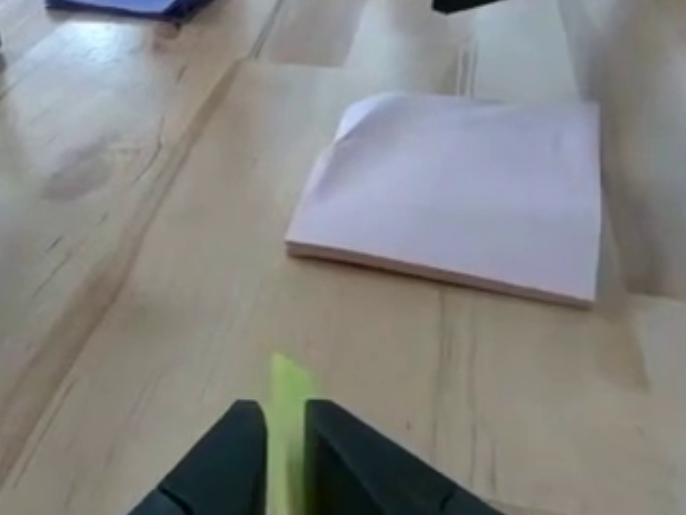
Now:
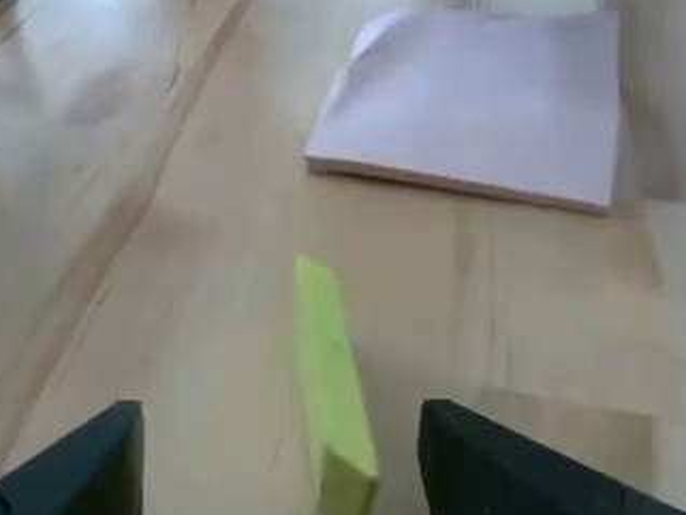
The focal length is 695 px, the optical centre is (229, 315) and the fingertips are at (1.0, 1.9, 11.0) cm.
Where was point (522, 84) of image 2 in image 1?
[504, 173]
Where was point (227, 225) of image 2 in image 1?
[204, 309]
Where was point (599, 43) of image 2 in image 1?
[579, 135]
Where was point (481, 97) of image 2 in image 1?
[465, 185]
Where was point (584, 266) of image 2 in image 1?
[570, 362]
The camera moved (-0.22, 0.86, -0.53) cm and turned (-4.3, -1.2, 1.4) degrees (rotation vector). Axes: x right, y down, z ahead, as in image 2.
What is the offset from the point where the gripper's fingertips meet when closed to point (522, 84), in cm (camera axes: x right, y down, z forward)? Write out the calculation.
In image 1: (504, 173)
Lens distortion: small
Corrected for the turn = (504, 173) rotated by (4.3, 1.2, -1.4) degrees = (522, 109)
Parallax in y = 109 - 84 = 25 px
Pixels from centre = 109 - 315 = -206 px
Depth = (focal length * move down - pixels from centre * move ahead) / parallax = (695 * 0.86 - (-206) * (-0.53)) / 25 = (597.7 - 109.18) / 25 = 488.52 / 25 = 19.5 cm
Right of the camera: about 8.4 cm
Down from the camera: about -6.6 cm
Offset = (right, down, depth) - fingertips = (8.4, -6.6, 19.5) - (1.0, 1.9, 11.0) = (7.4, -8.5, 8.5) cm
Between the fingers? no
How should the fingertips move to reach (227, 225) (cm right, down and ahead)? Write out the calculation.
In image 1: (204, 309)
Lens distortion: small
Corrected for the turn = (204, 309) rotated by (4.3, 1.2, -1.4) degrees = (218, 257)
Parallax in y = 257 - 225 = 32 px
Pixels from centre = 257 - 315 = -58 px
Depth = (focal length * move down - pixels from centre * move ahead) / parallax = (695 * 0.86 - (-58) * (-0.53)) / 32 = (597.7 - 30.74) / 32 = 566.96 / 32 = 17.7 cm
Right of the camera = (x - centre x) * depth / focal length = (227 - 229) * 17.7 / 695 = -0.1 cm
Down from the camera = (y - centre y) * depth / focal length = (225 - 315) * 17.7 / 695 = -2.3 cm
Offset = (right, down, depth) - fingertips = (-0.1, -2.3, 17.7) - (1.0, 1.9, 11.0) = (-1.1, -4.2, 6.7) cm
Between the fingers? no
